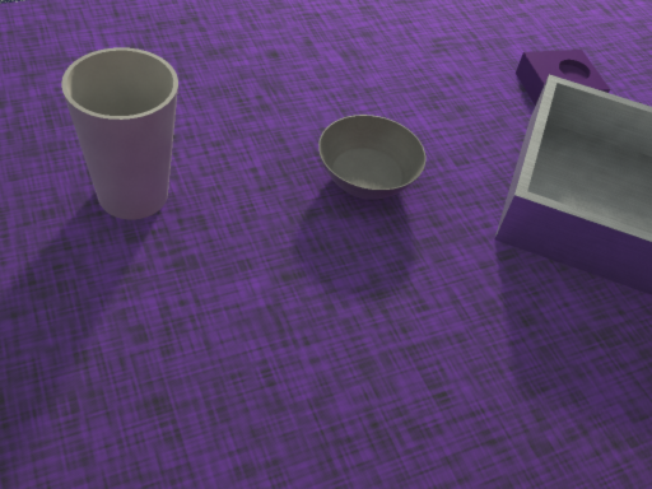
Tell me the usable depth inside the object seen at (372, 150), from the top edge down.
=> 1 inch
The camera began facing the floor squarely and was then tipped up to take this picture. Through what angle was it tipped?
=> 40°
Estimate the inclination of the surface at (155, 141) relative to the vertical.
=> 6°
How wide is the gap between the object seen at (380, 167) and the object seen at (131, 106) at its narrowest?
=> 4 inches
